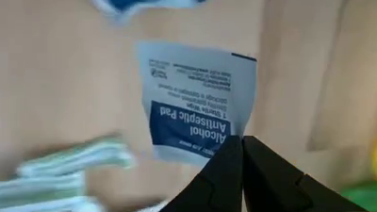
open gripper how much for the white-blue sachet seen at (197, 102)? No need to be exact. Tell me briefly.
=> Maybe 4 centimetres.
